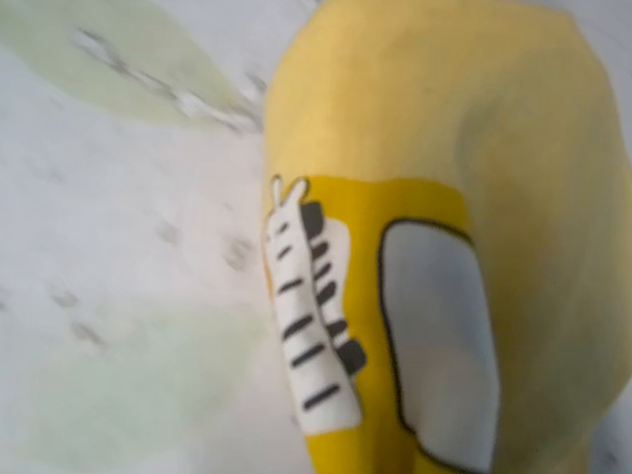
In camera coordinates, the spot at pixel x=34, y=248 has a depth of 11 cm.
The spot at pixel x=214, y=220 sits 11 cm from the camera.
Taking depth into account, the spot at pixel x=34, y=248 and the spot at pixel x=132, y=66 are 4 cm apart.
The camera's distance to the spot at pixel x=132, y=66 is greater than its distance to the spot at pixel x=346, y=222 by 3 cm.
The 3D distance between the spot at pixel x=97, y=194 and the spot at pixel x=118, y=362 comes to 3 cm.
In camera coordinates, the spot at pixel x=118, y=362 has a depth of 11 cm.
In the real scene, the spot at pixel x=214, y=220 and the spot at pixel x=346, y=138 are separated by 4 cm, point to point.
